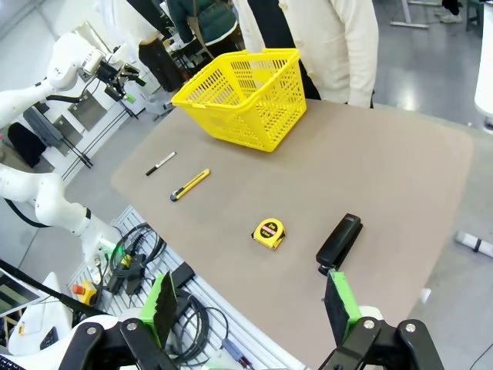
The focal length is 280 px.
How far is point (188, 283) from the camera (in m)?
0.793
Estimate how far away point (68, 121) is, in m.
3.635
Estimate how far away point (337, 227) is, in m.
0.485
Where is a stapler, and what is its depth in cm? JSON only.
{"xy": [340, 239], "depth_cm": 46.3}
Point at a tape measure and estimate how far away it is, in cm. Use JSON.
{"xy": [268, 233], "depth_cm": 56.9}
